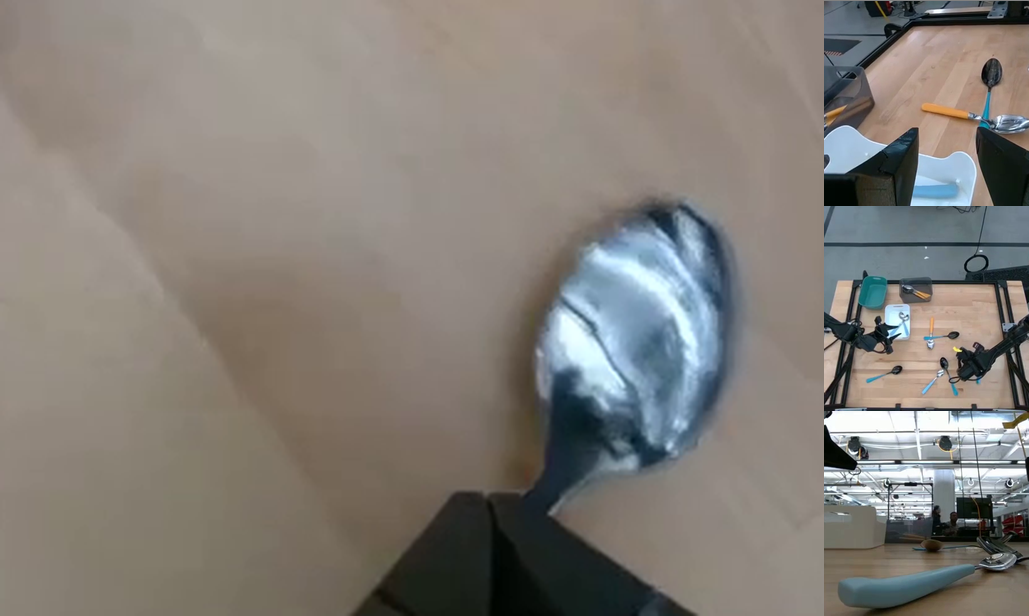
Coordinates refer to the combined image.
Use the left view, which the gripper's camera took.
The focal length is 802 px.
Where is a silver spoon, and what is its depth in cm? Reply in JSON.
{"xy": [642, 340], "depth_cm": 10.2}
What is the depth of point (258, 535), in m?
0.106
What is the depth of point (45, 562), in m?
0.102
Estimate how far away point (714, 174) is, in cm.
11.2
